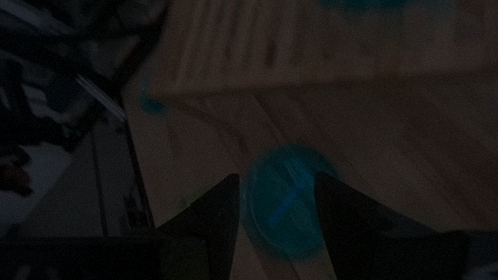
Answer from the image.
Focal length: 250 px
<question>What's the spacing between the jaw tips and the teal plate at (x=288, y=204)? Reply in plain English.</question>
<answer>Measured at the fingertips, my distance to the teal plate at (x=288, y=204) is 26.0 cm.</answer>
